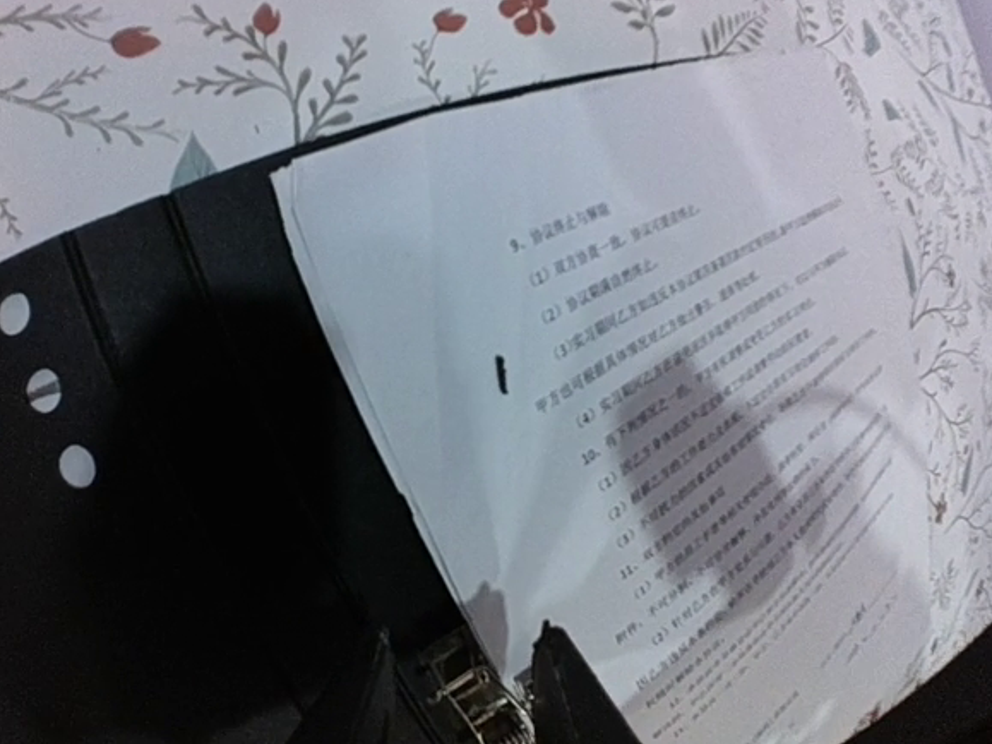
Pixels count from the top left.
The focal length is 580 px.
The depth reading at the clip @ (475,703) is 7 centimeters.
